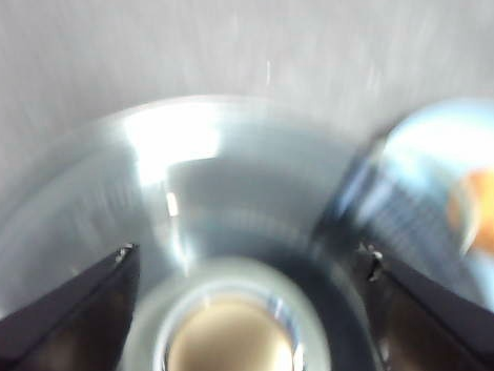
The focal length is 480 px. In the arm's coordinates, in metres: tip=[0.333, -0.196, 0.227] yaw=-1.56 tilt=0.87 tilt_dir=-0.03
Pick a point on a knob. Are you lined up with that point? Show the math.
Knob: at (225, 361)
Where the gripper would land if lowered straight down: (244, 285)
Error right in the image ≈ -0.005 m
Error up in the image ≈ -0.023 m
Image right, in the arm's axes = (cos(yaw), sin(yaw)) = (cos(-1.56), sin(-1.56)) = (0.011, -1.000)
Image up, in the arm's axes = (-sin(yaw), cos(yaw)) = (1.000, 0.011)
Move = error right * image right + error up * image up = -0.005 * (0.011, -1.000) + (-0.023) * (1.000, 0.011) = (-0.023, 0.005) m
Goal = tip + move = (0.333, -0.196) + (-0.023, 0.005) = (0.310, -0.191) m
Distance to move = sqrt((-0.023)^2 + 0.005^2) = 0.024 m
Lined up (within 0.02 m)? 0.024 >= 0.02, so no
